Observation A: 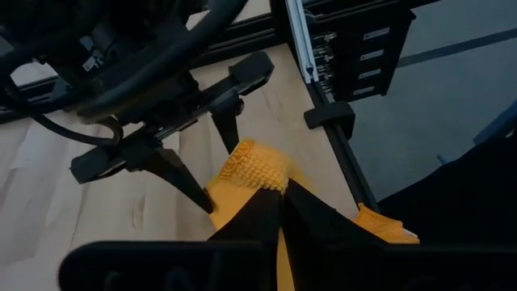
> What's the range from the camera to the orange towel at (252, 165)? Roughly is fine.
Approx. 108 mm
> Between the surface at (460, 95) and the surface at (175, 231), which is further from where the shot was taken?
The surface at (460, 95)
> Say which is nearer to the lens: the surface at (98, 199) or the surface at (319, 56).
The surface at (98, 199)
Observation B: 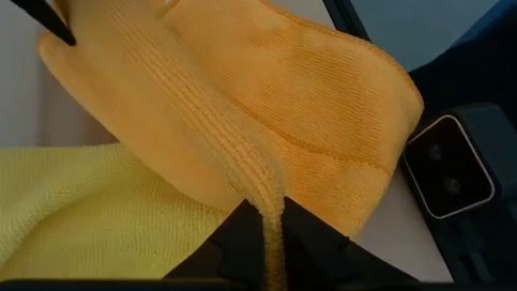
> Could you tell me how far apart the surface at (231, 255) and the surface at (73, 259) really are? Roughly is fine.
Approx. 119 mm
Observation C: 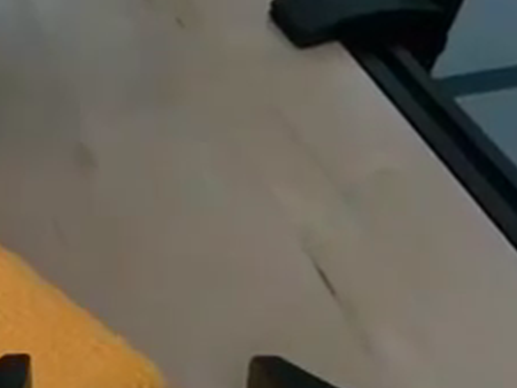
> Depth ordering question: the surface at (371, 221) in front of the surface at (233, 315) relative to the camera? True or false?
False
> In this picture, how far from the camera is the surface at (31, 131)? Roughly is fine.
Approx. 235 mm
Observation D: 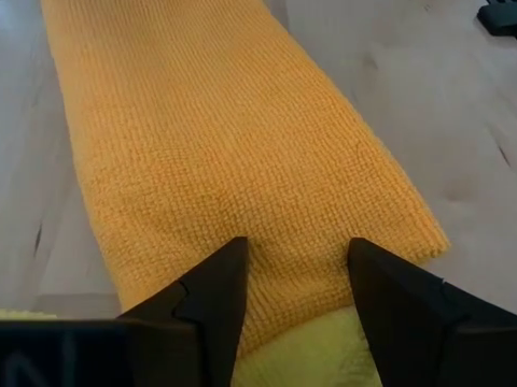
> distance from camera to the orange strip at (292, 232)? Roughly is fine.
Approx. 112 mm
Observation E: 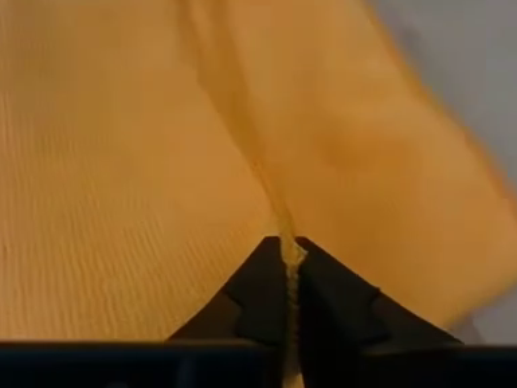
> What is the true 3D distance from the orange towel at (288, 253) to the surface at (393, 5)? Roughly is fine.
Approx. 162 mm
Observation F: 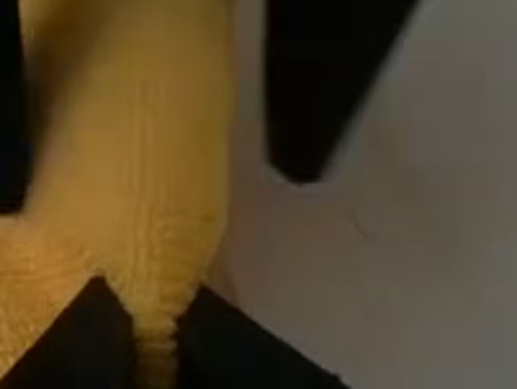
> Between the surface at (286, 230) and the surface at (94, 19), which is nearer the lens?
The surface at (94, 19)
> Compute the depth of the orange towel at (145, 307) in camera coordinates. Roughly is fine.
Approx. 100 mm
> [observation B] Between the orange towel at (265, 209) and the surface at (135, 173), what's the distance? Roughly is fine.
Approx. 92 mm
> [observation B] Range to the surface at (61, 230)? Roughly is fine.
Approx. 154 mm
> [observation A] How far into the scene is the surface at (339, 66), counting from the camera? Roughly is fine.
Approx. 499 mm
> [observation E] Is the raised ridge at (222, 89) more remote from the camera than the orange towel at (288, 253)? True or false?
True
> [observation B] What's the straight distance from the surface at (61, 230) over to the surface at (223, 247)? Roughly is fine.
Approx. 120 mm
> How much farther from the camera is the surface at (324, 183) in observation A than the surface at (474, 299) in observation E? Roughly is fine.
158 mm
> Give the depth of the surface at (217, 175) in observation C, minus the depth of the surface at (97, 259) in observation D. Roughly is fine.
117 mm
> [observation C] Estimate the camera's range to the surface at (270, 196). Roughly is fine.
Approx. 229 mm
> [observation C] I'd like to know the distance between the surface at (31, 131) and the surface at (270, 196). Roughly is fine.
Approx. 79 mm
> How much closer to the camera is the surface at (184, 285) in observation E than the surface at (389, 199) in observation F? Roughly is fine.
54 mm
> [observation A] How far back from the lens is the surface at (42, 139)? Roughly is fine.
Approx. 426 mm
